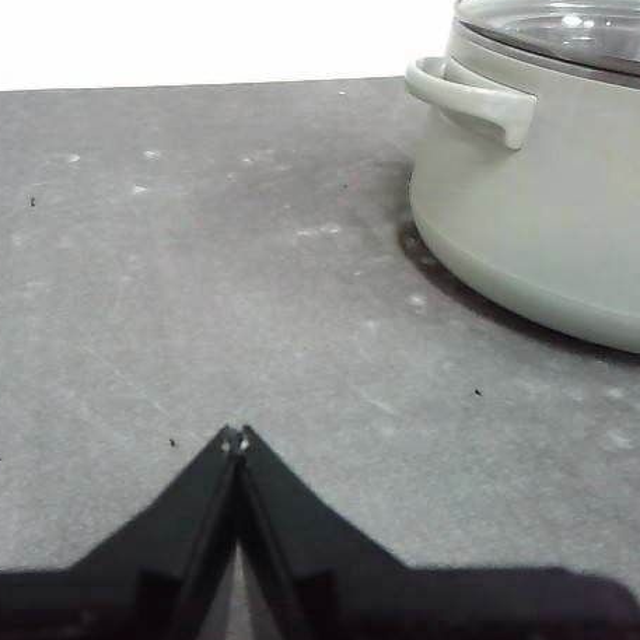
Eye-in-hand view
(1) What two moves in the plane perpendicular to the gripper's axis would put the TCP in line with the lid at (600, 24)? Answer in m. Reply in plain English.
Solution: In the tool frame, pointing the fingers straight at the lid at (600, 24) calls for a shift of 0.226 m to the right and 0.105 m up.
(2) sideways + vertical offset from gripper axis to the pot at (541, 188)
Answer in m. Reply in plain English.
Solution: To line the gripper up with the pot at (541, 188) in its own frame, it should move 0.139 m to the right and 0.025 m up.
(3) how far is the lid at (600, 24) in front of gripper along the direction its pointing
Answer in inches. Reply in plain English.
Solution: To be level with the lid at (600, 24), the gripper must still advance 12.6 in.
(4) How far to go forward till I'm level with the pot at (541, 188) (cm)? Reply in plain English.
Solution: The pot at (541, 188) lies ahead of the gripper tips, along the gripper axis, by 18.0 cm.
